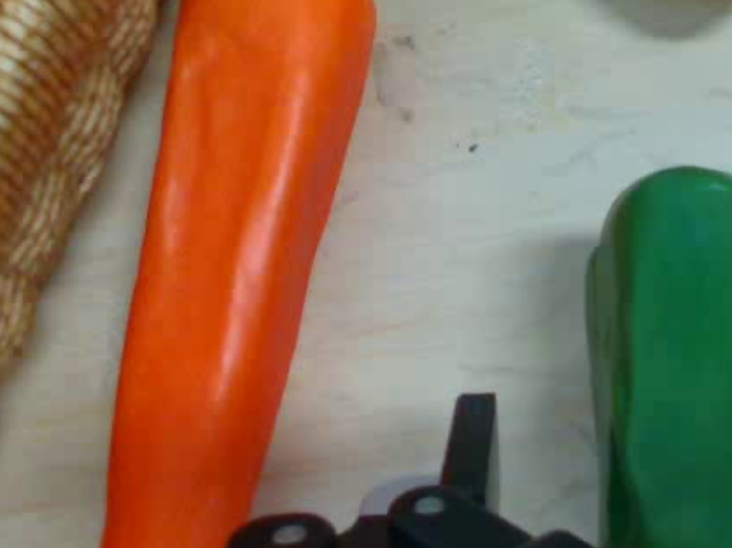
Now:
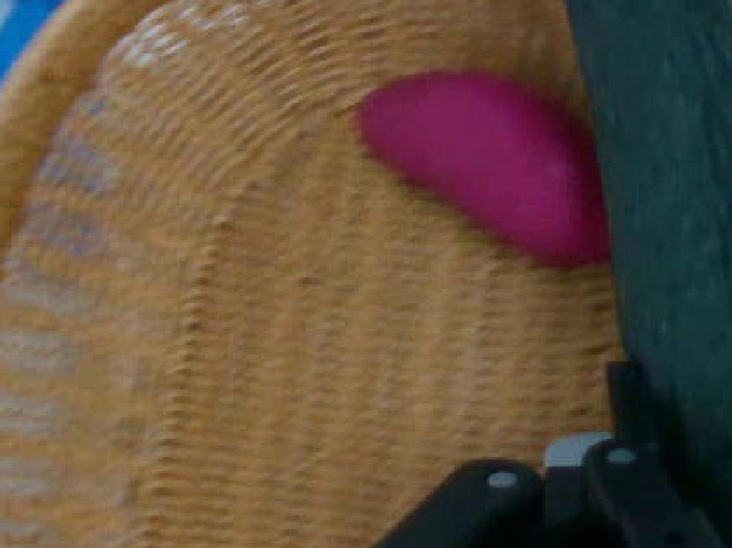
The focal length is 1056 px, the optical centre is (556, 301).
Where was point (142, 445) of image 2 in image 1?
out of view
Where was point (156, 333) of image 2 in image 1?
out of view
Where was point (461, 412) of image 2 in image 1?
out of view
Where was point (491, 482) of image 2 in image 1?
on the gripper
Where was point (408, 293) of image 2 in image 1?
out of view
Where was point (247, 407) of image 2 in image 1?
out of view
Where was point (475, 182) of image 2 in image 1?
out of view
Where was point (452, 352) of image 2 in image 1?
out of view
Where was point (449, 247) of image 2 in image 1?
out of view
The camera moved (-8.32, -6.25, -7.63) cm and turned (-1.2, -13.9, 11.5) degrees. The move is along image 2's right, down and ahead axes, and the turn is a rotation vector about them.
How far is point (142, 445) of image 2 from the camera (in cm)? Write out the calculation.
Same point in image 1: out of view, so can't triangulate
Estimated depth ≈ 37.9 cm
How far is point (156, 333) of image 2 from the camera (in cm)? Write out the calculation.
Same point in image 1: out of view, so can't triangulate
Estimated depth ≈ 38.3 cm
